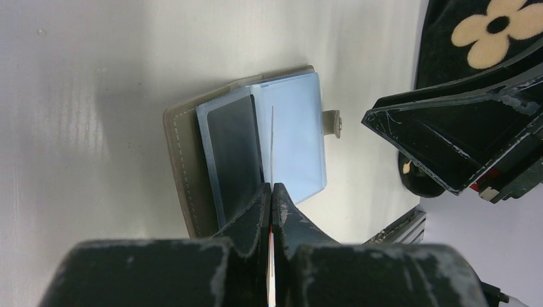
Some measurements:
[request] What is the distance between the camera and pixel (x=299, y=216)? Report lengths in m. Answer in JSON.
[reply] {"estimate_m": 0.097}
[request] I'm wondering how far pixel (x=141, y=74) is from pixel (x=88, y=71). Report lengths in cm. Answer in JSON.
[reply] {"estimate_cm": 2.2}
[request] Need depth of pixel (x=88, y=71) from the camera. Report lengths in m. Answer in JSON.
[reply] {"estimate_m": 0.111}
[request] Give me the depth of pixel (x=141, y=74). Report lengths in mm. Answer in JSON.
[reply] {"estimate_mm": 126}
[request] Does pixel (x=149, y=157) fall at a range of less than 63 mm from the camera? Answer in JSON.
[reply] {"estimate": false}
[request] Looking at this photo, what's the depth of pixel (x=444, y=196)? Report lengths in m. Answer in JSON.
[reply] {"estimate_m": 0.653}
